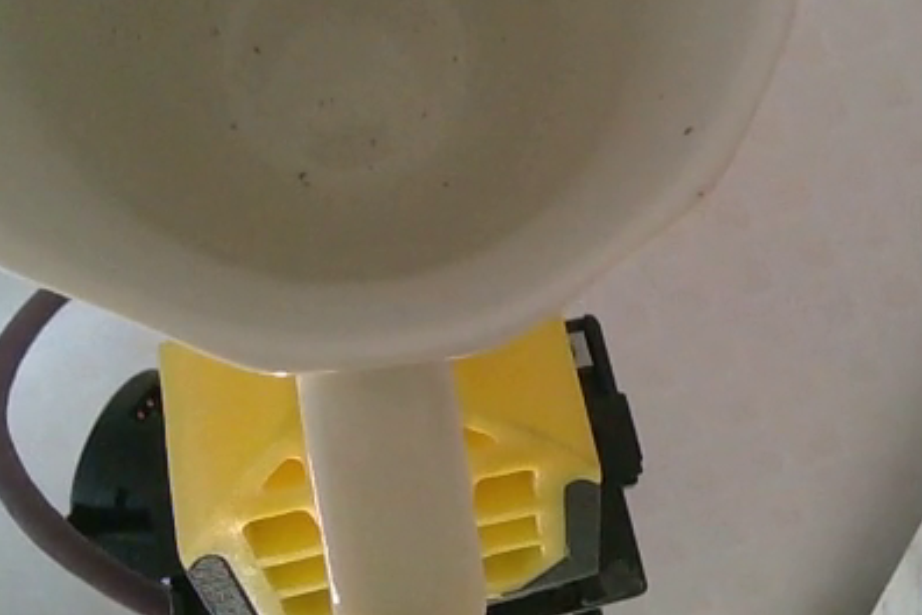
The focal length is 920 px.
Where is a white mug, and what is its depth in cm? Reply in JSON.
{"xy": [313, 66], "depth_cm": 15.7}
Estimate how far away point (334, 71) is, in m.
0.158
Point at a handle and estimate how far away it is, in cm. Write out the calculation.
Position in the image: (385, 443)
Endpoints: (322, 522), (472, 500)
Size in pixels = √((472 − 322)² + (522 − 500)²) = 152 px
True size ≈ 1.5 cm
Depth = focal length × true size ÷ size in pixels = 920 × 1.5 ÷ 152 = 9.1 cm
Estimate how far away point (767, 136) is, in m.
0.684
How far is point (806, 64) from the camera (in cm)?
67.4
